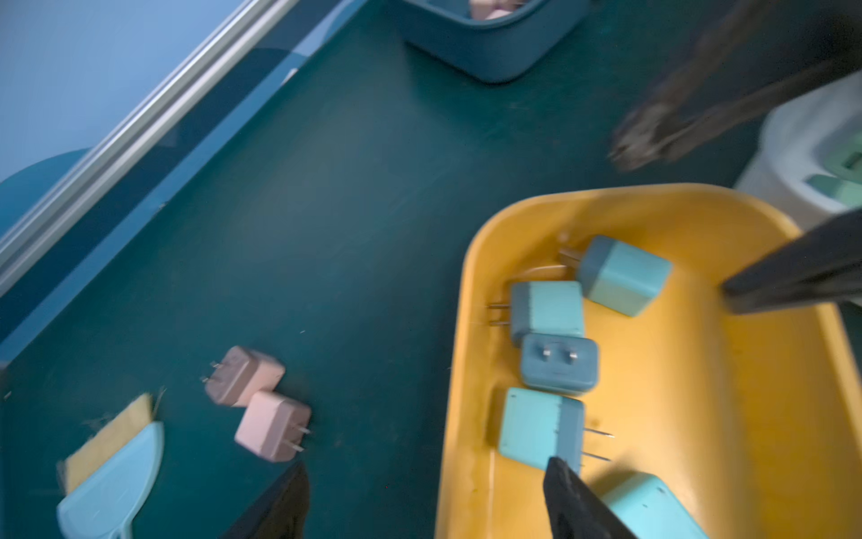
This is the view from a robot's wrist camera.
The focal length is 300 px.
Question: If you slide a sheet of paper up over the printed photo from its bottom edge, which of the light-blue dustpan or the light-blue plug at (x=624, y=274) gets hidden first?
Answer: the light-blue dustpan

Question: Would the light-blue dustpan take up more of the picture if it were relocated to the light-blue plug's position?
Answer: yes

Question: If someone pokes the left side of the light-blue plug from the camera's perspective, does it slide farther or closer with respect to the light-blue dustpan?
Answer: farther

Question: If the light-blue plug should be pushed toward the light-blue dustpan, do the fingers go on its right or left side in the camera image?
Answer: right

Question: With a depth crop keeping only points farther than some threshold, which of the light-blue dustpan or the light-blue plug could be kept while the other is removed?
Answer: the light-blue dustpan

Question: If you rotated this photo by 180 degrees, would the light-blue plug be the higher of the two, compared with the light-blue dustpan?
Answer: no

